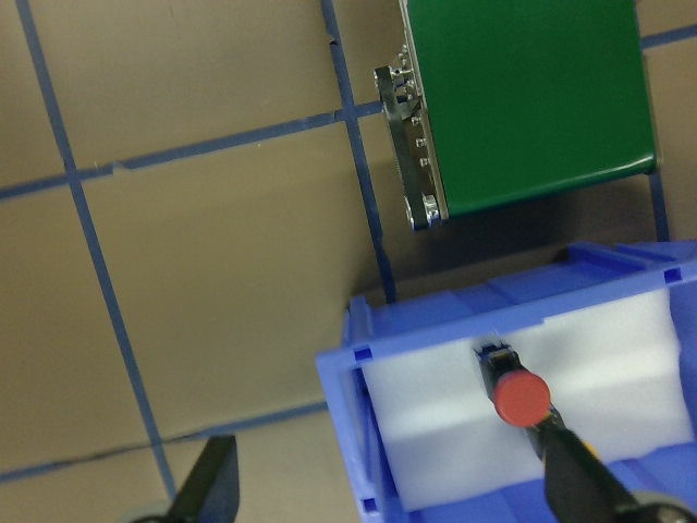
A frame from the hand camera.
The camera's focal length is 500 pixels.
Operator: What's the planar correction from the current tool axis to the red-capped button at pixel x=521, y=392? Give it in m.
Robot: right 0.103, down 0.047
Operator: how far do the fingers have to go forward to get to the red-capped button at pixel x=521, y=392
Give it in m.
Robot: 0.177
